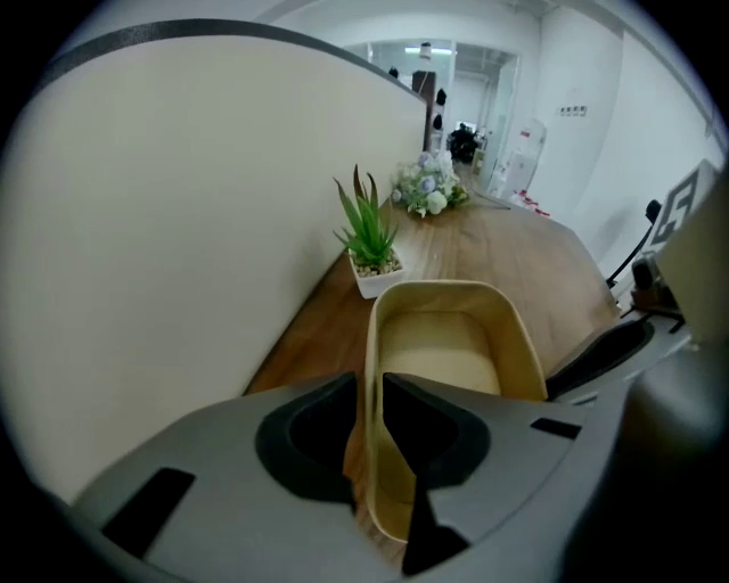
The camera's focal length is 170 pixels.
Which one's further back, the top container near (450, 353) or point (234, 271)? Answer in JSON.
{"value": "top container near (450, 353)"}
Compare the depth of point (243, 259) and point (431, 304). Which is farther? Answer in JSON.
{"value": "point (431, 304)"}
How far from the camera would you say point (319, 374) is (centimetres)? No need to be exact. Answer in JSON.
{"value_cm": 15}
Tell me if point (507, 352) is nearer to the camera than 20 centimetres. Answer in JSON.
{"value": true}
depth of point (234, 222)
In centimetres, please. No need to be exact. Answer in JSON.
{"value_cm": 10}
